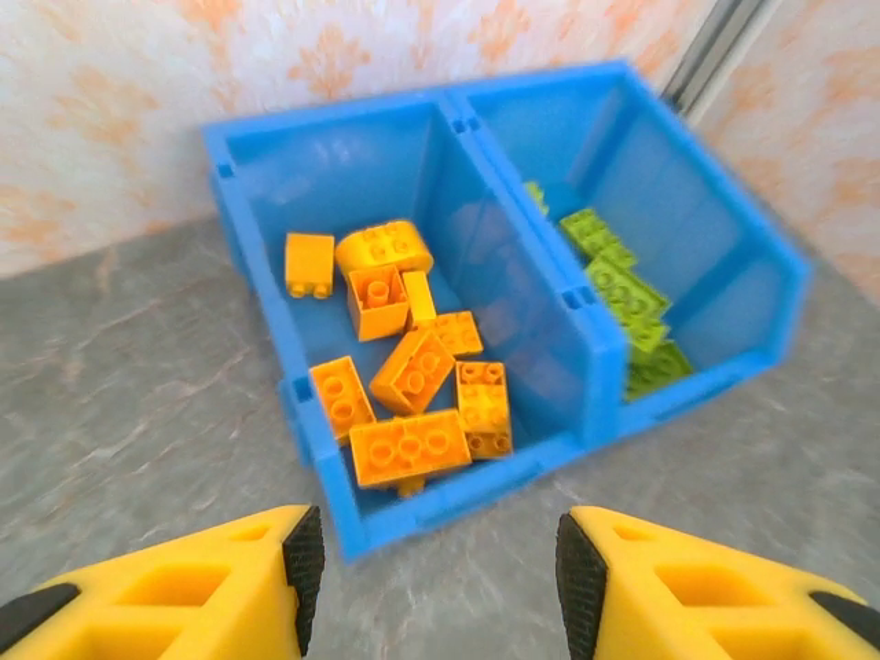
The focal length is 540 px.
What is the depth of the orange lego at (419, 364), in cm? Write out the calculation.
True size ~ 5.3 cm
Edge pixels: (389, 407), (438, 340)
Apparent size = sqrt((438 - 389)**2 + (407 - 340)**2) = 83 px
Depth = focal length * true size / apparent size = 540 * 5.3 / 83 = 34.5 cm
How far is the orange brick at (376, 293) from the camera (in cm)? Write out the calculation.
True size ~ 4.5 cm
Edge pixels: (371, 269), (385, 336)
Apparent size = sqrt((385 - 371)**2 + (336 - 269)**2) = 68 px
Depth = focal length * true size / apparent size = 540 * 4.5 / 68 = 35.7 cm
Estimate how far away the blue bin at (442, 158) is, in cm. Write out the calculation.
True size ~ 24.2 cm
Edge pixels: (450, 89), (586, 453)
Apparent size = sqrt((586 - 450)**2 + (453 - 89)**2) = 389 px
Depth = focal length * true size / apparent size = 540 * 24.2 / 389 = 33.6 cm
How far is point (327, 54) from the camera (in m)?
0.36
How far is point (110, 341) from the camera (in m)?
0.35
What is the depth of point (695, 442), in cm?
37.8
